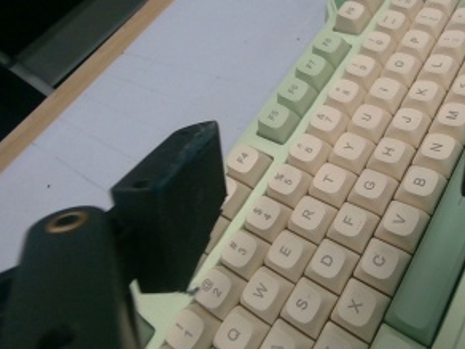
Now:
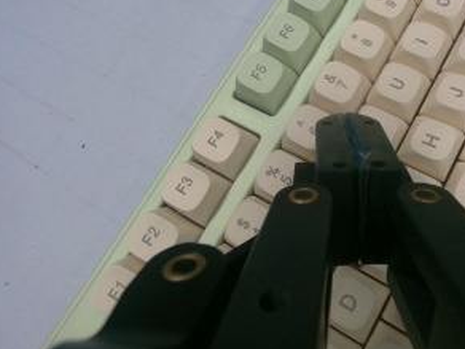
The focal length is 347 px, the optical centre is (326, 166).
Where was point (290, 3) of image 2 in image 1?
[296, 72]
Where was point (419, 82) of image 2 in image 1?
[381, 115]
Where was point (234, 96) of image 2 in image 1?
[257, 133]
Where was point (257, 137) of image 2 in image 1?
[271, 159]
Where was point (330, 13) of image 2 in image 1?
[323, 76]
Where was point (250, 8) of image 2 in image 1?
[275, 82]
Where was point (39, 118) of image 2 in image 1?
[120, 165]
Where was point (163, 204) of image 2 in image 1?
hidden
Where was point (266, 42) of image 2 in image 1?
[279, 96]
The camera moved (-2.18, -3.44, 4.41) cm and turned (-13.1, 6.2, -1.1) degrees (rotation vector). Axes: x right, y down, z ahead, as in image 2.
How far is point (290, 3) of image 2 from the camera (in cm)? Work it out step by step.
In image 1: (296, 72)
Lens distortion: small
Corrected for the turn = (296, 72) rotated by (13.1, -6.2, 1.1) degrees = (256, -24)
Shift in x = 256 − 290 = -34 px
Pixels from centre = 256 − 326 = -70 px
Depth = (focal length × move right − pixels from centre × move ahead) ÷ shift = (347 × (-2.18) − (-70) × 4.41) ÷ (-34) = (-756.46 − (-308.7)) ÷ (-34) = -447.76 ÷ (-34) = 13.2 cm
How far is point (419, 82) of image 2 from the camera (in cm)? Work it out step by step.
In image 1: (381, 115)
Lens distortion: small
Corrected for the turn = (381, 115) rotated by (13.1, -6.2, 1.1) degrees = (347, 31)
Shift in x = 347 − 419 = -72 px
Pixels from centre = 347 − 326 = 21 px
Depth = (focal length × move right − pixels from centre × move ahead) ÷ shift = (347 × (-2.18) − 21 × 4.41) ÷ (-72) = (-756.46 − 92.61) ÷ (-72) = -849.07 ÷ (-72) = 11.8 cm
